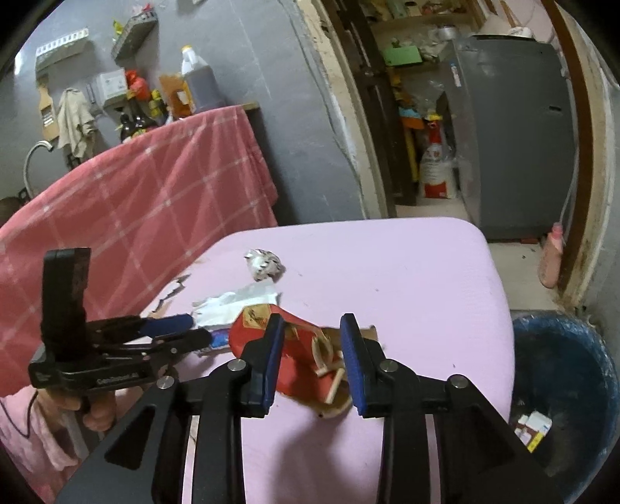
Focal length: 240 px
- What is the depth value of the spot at pixel 233,159? Use a full sentence.
- The distance between the lens and the spot at pixel 233,159 is 49 cm.
- What is the depth value of the red paper carton @ 302,361? Use a full sentence.
- The distance between the lens and the red paper carton @ 302,361 is 12 cm.
- What is the depth value of the spot at pixel 292,418? Use a full sentence.
- The distance between the lens and the spot at pixel 292,418 is 13 cm.
- What is the depth value of the spot at pixel 297,74? Use a full sentence.
- The distance between the lens and the spot at pixel 297,74 is 45 cm.
- What is the depth value of the spot at pixel 419,195? Use a full sentence.
- The distance between the lens and the spot at pixel 419,195 is 135 cm.
- What is the depth value of the spot at pixel 299,338? Use a full sentence.
- The distance between the lens and the spot at pixel 299,338 is 12 cm.
